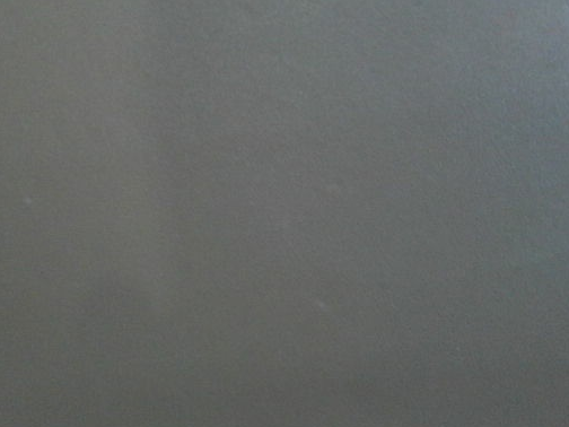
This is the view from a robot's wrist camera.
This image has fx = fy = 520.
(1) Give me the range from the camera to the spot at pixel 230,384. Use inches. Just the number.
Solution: 7.2
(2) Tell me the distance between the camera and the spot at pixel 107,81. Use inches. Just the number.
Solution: 7.2
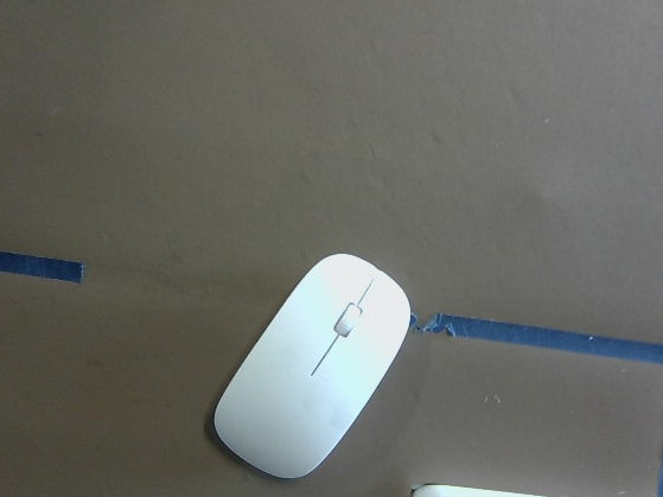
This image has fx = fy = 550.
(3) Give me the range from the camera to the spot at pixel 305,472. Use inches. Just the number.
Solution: 10.1
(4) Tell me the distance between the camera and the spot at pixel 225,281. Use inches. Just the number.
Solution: 10.7
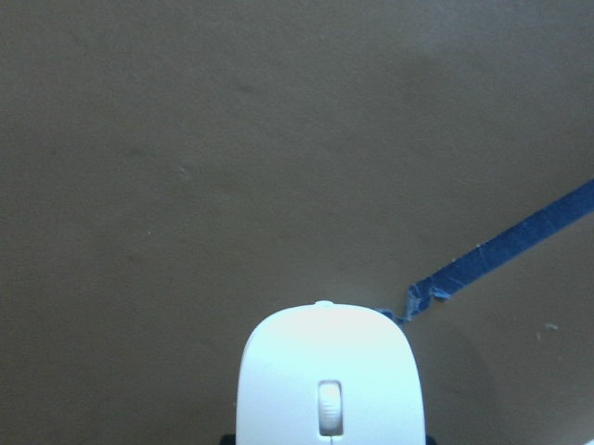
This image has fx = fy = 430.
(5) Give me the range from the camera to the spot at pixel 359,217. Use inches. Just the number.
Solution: 5.7
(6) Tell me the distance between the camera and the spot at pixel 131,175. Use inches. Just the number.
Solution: 5.6
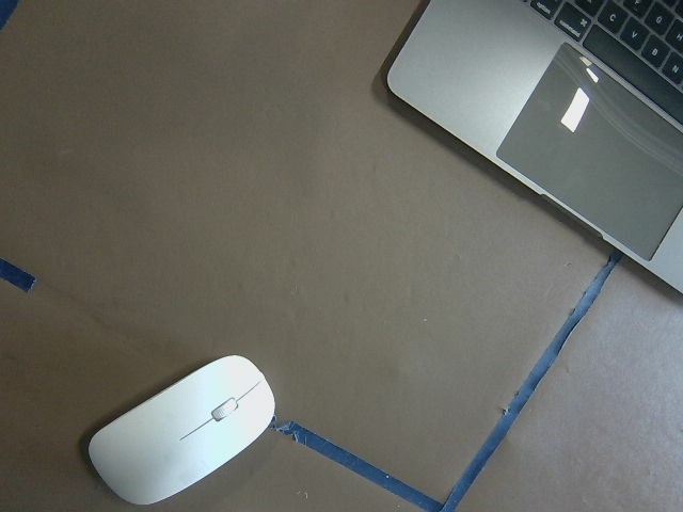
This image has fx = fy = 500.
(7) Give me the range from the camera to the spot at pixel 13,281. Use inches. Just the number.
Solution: 11.2
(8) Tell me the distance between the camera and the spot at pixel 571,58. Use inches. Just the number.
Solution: 12.6
